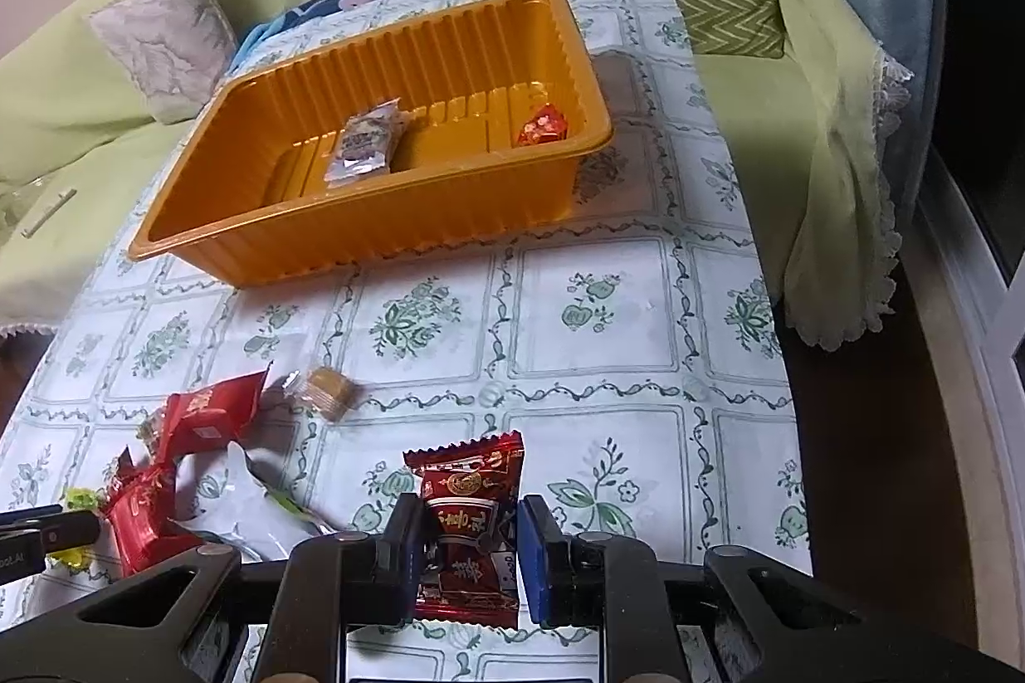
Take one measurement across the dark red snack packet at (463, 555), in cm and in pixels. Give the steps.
Actual span: about 4.1 cm
Edges: (463, 444), (463, 622)
Span in the image = 622 - 444 = 178 px
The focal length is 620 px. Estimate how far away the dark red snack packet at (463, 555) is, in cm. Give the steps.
Distance from the camera = focal length * actual span / span in the image = 620 * 4.1 / 178 = 14.3 cm
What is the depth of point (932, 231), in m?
1.067
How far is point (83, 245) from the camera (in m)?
1.316
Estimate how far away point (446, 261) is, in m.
0.332
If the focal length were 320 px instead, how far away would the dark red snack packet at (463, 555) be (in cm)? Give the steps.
Distance from the camera = focal length * actual span / span in the image = 320 * 4.1 / 178 = 7.4 cm
